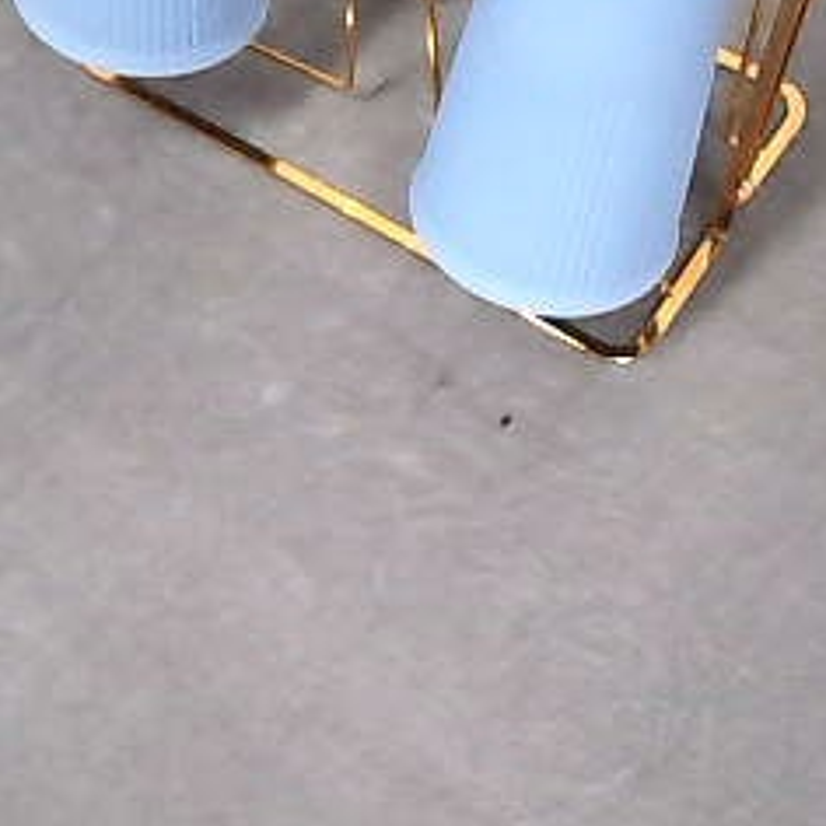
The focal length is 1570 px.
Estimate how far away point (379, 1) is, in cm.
55.9
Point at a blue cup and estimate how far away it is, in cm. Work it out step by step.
Pixel: (565, 141)
Endpoints: (464, 44), (707, 97)
Span in pixels = √((707 − 464)² + (97 − 44)²) = 249 px
Actual span ≈ 6.4 cm
Distance = focal length × actual span ÷ span in pixels = 1570 × 6.4 ÷ 249 = 40.4 cm
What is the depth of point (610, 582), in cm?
47.4
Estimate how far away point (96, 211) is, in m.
0.525
